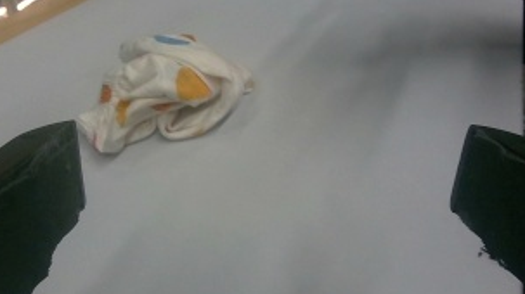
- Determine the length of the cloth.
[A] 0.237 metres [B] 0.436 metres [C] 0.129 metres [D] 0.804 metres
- C
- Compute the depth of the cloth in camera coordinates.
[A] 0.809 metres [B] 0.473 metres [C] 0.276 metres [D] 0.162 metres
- C
